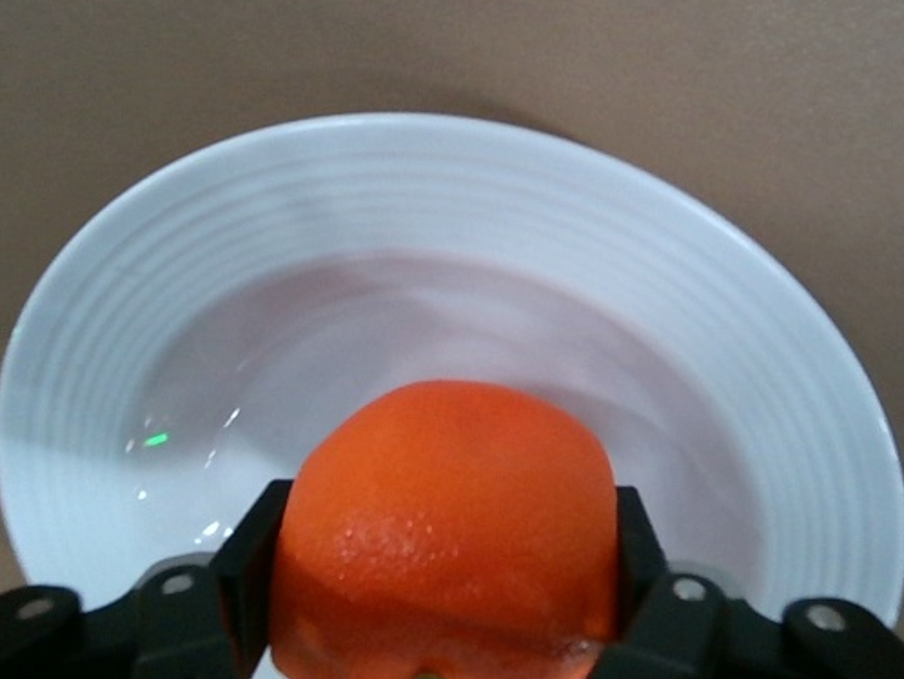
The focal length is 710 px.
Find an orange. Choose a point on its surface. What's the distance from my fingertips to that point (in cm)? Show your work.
Where the fingertips would meet: pixel (453, 538), depth ≈ 16.4 cm
Orange: pixel (445, 527), depth ≈ 12.3 cm
Forward = object depth − fingertip depth = 12.3 − 16.4 = -4.1 cm
Right of the fingertips ≈ 0.1 cm
Down from the fingertips ≈ -1.8 cm
Distance = √(forward² + right² + down²) = √((-4.1)² + 0.1² + (-1.8)²) = 4.5 cm
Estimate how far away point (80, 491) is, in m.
0.18
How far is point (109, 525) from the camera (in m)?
0.18
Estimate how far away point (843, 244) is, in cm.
16.0
